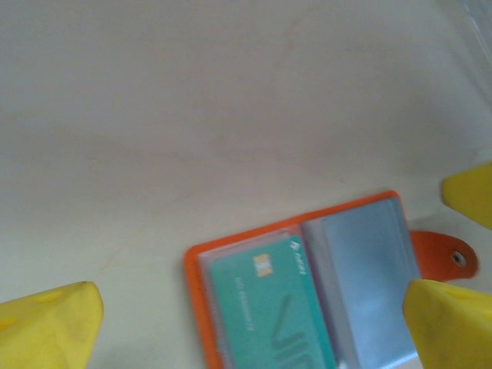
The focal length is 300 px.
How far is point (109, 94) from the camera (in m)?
0.166
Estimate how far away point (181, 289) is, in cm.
16.1
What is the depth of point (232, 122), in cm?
18.3
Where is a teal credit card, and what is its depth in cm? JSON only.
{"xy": [270, 317], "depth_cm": 15.6}
